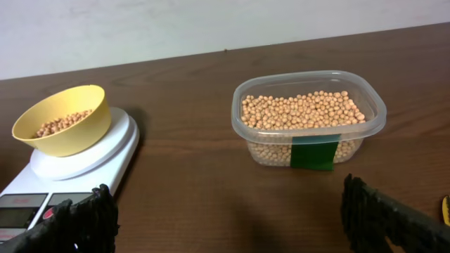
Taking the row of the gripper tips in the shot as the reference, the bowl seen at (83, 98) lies above it.
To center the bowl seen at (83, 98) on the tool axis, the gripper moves 8.5 inches to the left and 1.4 inches down.
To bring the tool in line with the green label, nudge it right.
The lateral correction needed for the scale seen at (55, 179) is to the left.
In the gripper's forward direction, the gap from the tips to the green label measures 5.6 inches.
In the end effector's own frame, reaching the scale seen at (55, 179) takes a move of 8.5 inches to the left, 4.4 inches down and 6.4 inches forward.
